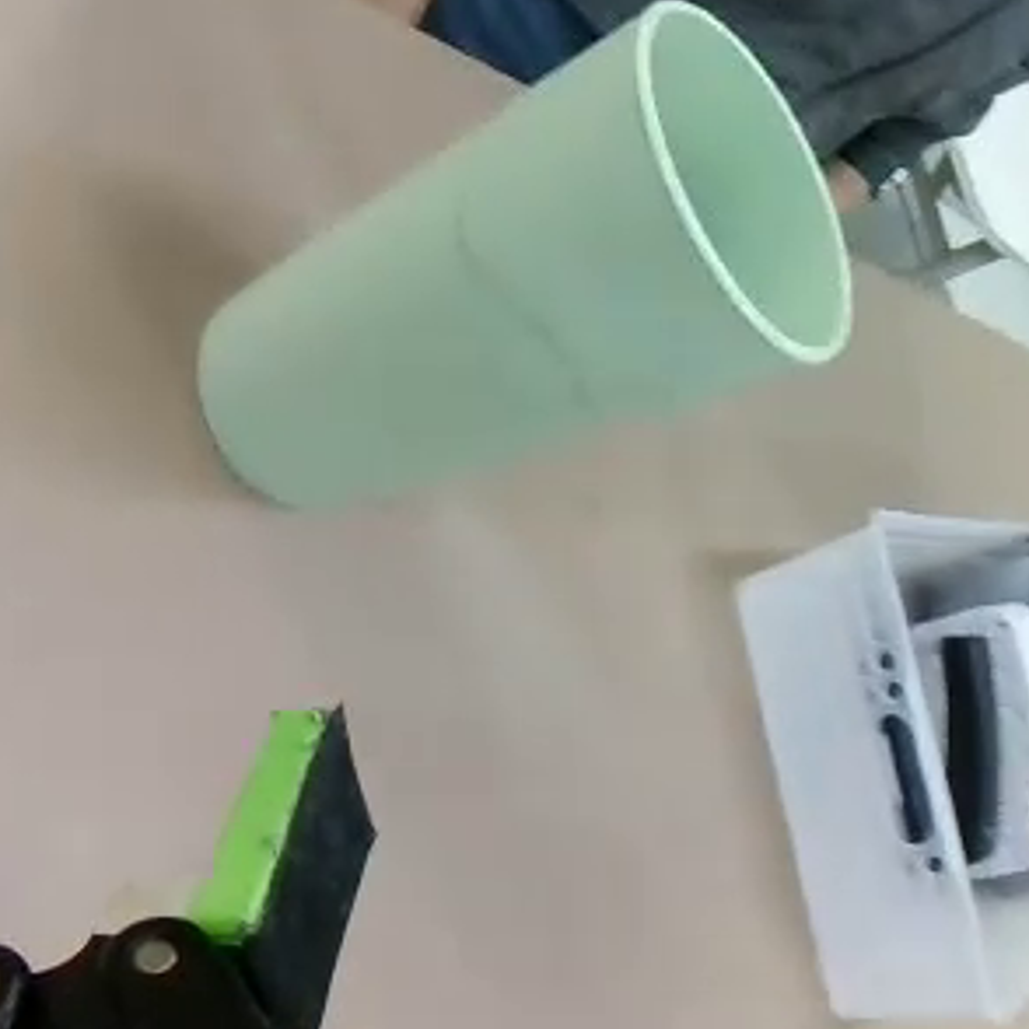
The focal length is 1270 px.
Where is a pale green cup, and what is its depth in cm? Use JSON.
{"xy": [624, 250], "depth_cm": 25.3}
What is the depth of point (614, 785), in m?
0.421
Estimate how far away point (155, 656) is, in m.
0.296
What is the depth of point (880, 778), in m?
0.476
